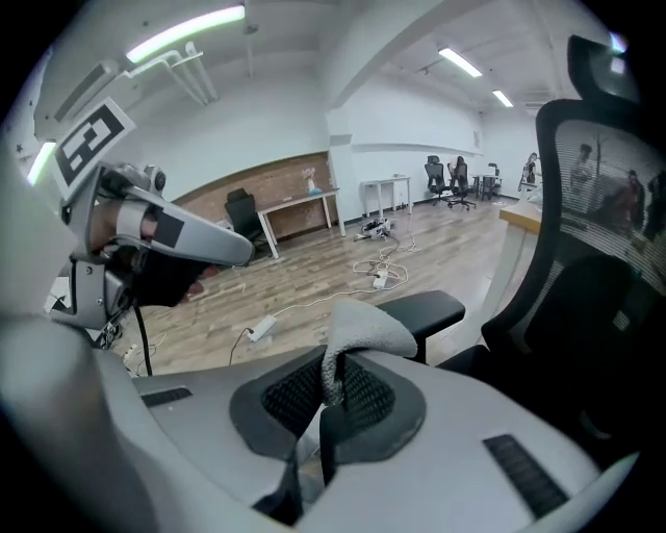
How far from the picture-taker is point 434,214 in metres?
2.663

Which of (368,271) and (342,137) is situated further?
(342,137)

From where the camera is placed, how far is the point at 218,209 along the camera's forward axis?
223.8 centimetres

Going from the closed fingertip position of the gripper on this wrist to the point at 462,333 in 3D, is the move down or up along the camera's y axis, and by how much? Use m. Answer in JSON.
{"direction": "down", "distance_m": 0.324}

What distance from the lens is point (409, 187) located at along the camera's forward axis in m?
2.707

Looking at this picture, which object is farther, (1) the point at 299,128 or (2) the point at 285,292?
(1) the point at 299,128

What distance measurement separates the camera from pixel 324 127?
2.136 metres

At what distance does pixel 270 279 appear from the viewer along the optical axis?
1748mm

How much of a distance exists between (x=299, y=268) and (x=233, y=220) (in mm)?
1520

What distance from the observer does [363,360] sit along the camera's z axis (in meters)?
0.081

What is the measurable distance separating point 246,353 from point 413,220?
9.897 ft

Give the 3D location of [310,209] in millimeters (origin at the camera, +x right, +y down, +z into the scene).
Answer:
(-460, -1123, 2811)

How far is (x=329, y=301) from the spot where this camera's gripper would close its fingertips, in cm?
116.5

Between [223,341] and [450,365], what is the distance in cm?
144.1

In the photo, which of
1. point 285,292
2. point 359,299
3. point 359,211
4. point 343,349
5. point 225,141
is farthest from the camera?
point 359,211

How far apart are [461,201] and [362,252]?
10.117ft

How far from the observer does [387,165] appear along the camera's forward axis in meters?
2.831

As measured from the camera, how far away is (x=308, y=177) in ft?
7.425

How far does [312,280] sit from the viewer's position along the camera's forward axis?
156.5 centimetres

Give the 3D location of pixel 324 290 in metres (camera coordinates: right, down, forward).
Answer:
(-0.098, 0.189, 1.384)

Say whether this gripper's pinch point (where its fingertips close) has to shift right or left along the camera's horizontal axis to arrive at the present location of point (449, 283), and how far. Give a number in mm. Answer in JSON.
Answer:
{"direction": "right", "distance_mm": 934}

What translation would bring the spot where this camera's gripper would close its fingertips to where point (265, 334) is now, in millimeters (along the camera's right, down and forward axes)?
(-507, 428, 955)

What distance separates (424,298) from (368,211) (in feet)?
10.458

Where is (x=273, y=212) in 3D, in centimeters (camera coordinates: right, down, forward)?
(-110.5, -101.3, 260.1)

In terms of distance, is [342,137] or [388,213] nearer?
[342,137]

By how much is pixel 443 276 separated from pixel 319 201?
2.423 metres

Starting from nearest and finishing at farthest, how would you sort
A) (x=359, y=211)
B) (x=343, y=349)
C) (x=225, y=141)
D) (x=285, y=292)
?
(x=343, y=349), (x=285, y=292), (x=225, y=141), (x=359, y=211)
